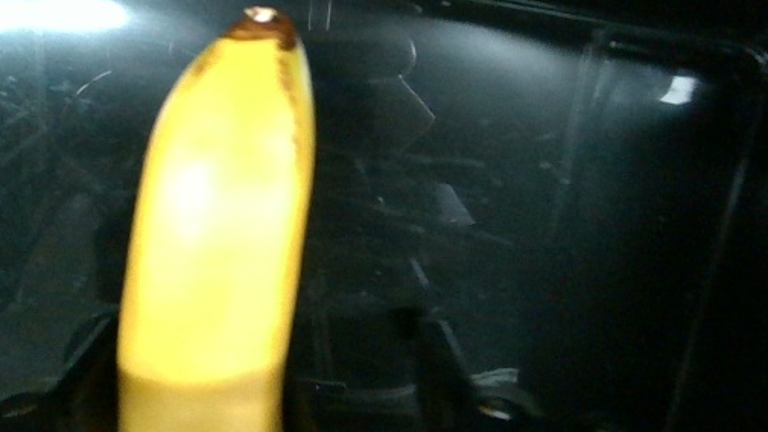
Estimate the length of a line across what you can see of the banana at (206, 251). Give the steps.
True size ≈ 3.3 cm
Opposite edges: (130, 248), (300, 256)
Apparent size = sqrt((300 - 130)^2 + (256 - 248)^2) = 170 px
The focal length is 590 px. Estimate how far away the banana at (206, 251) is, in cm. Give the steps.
Depth = focal length * true size / apparent size = 590 * 3.3 / 170 = 11.5 cm
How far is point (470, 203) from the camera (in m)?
0.150
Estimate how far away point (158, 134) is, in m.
0.115
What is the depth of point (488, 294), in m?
0.154
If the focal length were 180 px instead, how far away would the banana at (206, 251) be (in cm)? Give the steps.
Depth = focal length * true size / apparent size = 180 * 3.3 / 170 = 3.5 cm
